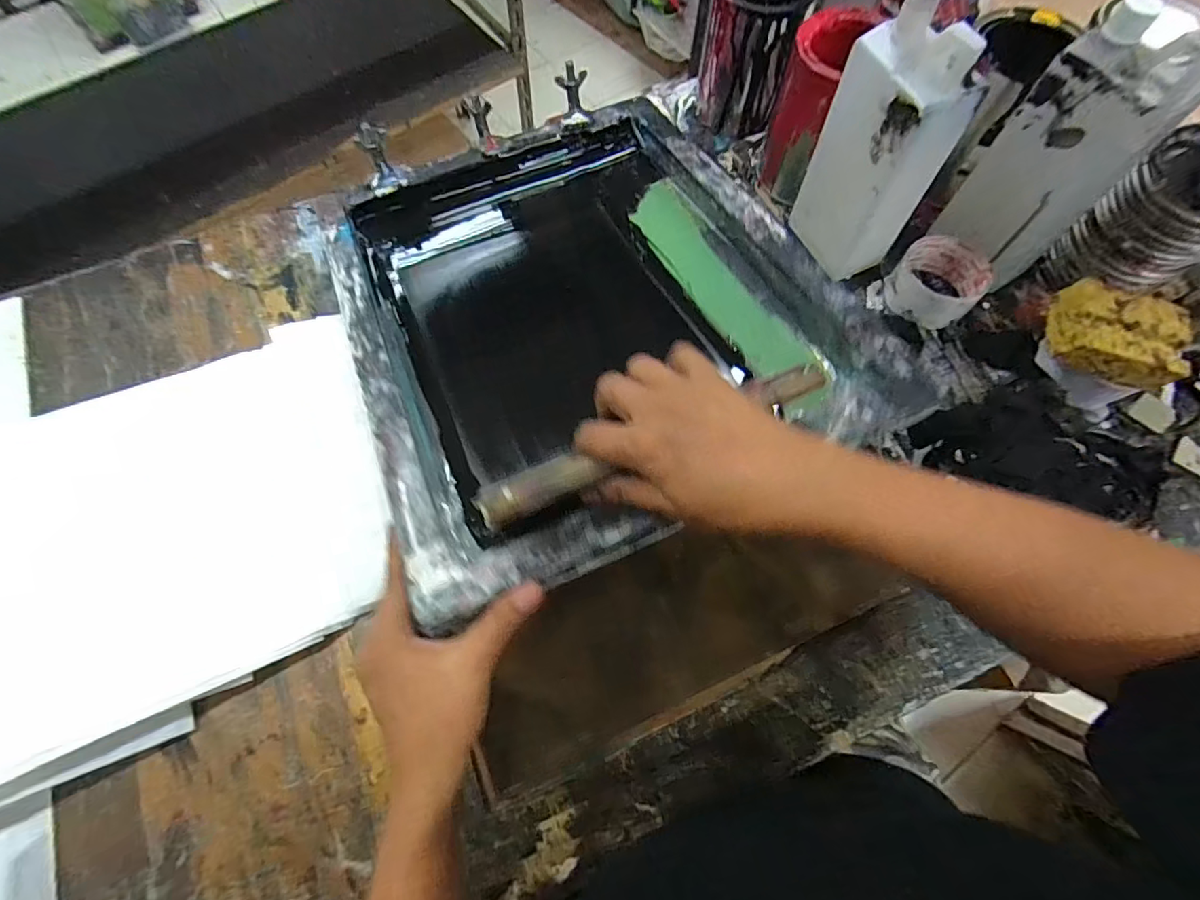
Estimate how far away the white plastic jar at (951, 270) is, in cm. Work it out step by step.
Edge pixels: (967, 247), (907, 318)
True size ≈ 9.3 cm
Size in pixels = √((967 - 907)² + (318 - 247)²) = 93 px
Focal length ≈ 530 px
Depth = focal length · true size / size in pixels = 530 · 9.3 / 93 = 53.0 cm
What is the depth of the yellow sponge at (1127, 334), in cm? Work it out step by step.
Edge pixels: (1044, 324), (1189, 364)
True size ≈ 12.9 cm
Size in pixels = √((1189 - 1044)² + (364 - 324)²) = 150 px
Depth = focal length · true size / size in pixels = 530 · 12.9 / 150 = 45.6 cm
